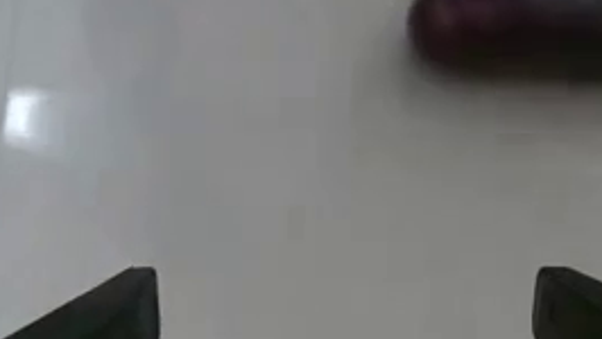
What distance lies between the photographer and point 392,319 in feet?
0.760

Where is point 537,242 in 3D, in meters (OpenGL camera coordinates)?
(0.082, -0.026, -0.257)

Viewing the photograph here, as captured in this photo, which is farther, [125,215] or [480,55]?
[480,55]

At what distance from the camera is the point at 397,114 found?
27.0cm

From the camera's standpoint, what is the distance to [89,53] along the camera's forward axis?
254 mm

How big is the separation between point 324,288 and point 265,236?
25 millimetres

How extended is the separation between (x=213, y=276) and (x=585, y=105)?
164 mm

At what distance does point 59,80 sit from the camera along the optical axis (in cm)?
24.6

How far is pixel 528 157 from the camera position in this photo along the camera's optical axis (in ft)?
0.896

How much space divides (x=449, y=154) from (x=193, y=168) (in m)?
0.092

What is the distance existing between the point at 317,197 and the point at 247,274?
0.121 ft

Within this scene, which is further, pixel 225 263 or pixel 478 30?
pixel 478 30

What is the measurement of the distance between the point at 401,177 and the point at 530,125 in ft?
0.198

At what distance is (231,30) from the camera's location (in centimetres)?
27.2

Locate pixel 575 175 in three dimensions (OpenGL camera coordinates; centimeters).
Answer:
(10.2, -0.2, -27.5)

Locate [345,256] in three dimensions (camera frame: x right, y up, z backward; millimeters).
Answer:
(14, -28, -238)

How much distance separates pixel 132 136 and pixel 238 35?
59 mm

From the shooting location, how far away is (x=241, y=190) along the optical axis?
0.241 meters

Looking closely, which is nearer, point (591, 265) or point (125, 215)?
point (125, 215)

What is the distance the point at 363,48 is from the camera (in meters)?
0.281

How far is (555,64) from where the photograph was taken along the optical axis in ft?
0.918
